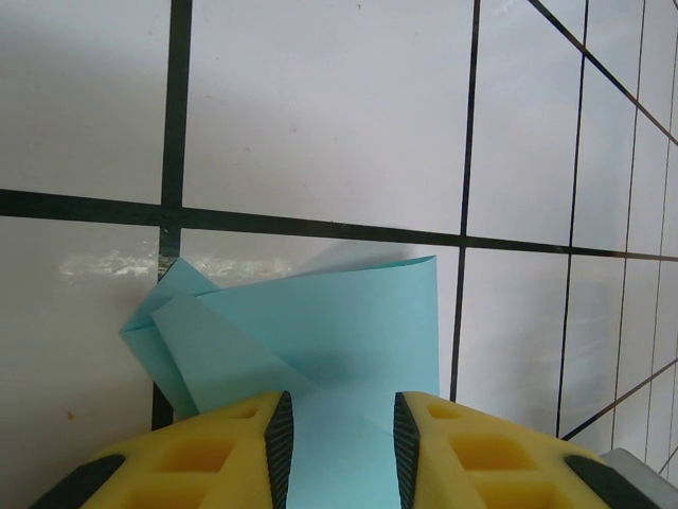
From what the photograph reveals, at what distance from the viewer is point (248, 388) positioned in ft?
0.300

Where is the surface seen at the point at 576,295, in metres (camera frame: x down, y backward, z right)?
(0.020, -0.221, 0.127)

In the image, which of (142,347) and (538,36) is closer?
(142,347)

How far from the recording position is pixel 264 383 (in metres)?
0.094

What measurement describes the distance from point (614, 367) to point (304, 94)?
0.934 ft

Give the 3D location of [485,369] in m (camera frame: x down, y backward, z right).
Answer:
(0.043, -0.161, 0.057)

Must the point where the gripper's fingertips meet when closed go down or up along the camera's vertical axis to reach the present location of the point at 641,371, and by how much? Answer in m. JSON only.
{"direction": "down", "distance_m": 0.055}

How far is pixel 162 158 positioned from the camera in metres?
0.077

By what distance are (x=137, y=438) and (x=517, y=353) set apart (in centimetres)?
15.5

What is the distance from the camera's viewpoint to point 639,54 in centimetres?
27.2

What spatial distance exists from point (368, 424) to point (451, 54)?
0.117m

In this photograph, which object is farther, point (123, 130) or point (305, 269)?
point (305, 269)

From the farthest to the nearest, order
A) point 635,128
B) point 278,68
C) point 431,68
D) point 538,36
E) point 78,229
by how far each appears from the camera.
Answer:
1. point 635,128
2. point 538,36
3. point 431,68
4. point 278,68
5. point 78,229

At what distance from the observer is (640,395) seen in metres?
0.326

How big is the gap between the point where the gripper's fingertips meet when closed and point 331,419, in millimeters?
17

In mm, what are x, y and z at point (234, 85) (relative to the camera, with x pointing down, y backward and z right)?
(-35, -85, -21)

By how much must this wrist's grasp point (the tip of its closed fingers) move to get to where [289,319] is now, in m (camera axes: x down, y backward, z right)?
(-0.020, -0.004, -0.012)

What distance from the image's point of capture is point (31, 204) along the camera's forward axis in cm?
6.4

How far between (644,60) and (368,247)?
290 millimetres

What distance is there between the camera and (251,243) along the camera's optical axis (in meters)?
0.090

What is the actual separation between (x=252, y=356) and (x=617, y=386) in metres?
0.290

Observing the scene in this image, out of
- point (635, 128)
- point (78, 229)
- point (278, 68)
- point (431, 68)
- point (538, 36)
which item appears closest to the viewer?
point (78, 229)

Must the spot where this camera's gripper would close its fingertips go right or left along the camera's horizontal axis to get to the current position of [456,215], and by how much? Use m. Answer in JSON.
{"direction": "right", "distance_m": 0.039}

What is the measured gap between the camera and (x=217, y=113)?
83 mm

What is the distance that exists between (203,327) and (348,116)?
0.203 feet

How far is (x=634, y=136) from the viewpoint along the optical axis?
275 millimetres
